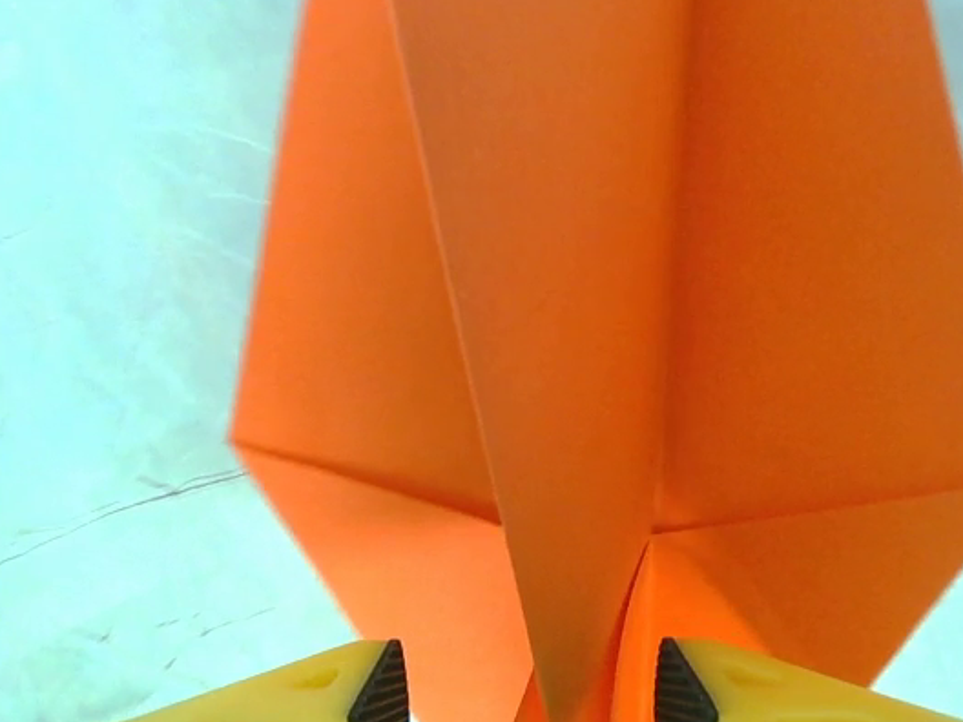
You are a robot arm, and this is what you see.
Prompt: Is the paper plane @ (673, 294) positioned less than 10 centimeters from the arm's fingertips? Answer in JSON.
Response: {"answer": true}

